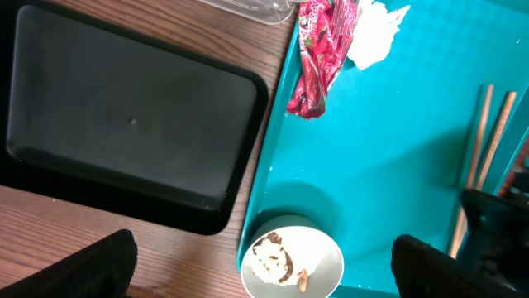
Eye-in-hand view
Q: Left of the end effector or right of it, where's the white tissue?
A: right
Q: Left or right of the gripper: the off-white bowl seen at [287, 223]?
A: right
Q: How far is the red wrapper from the end effector fingertips (cm)?
A: 23.3 centimeters
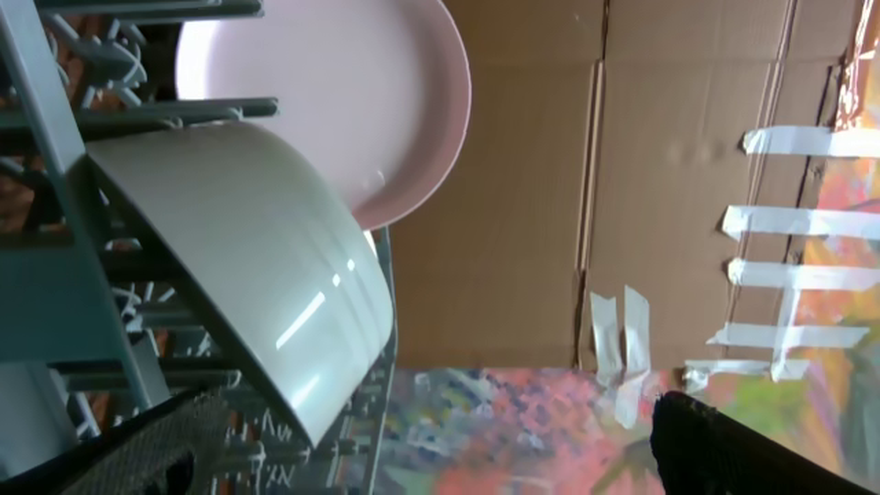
Q: Left of the end effector or right of it, where's the pink plate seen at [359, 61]?
A: left
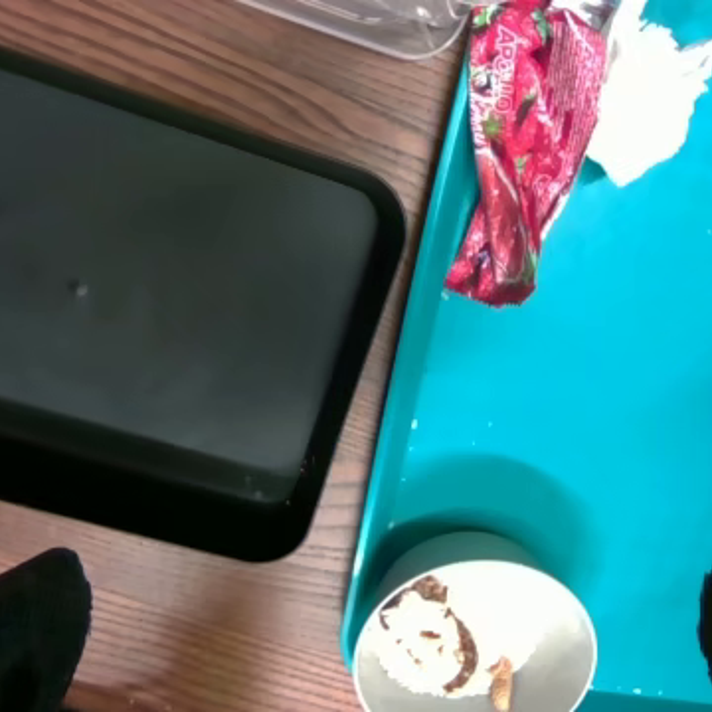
Q: Left of the end effector or right of it, where's the red wrapper?
A: right
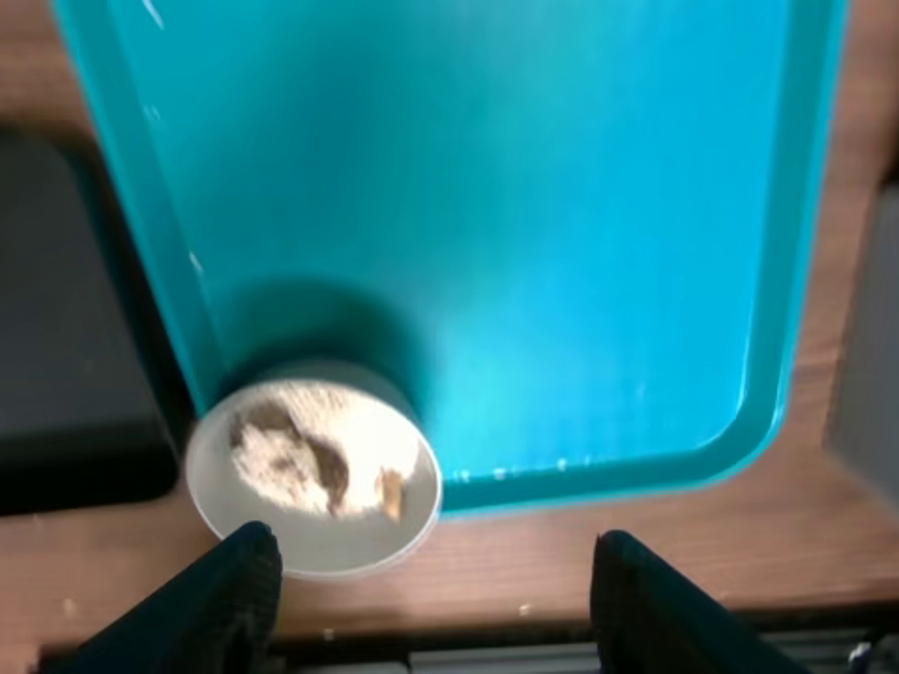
Q: Left of the end effector or right of it, where's the teal tray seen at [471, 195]?
A: right
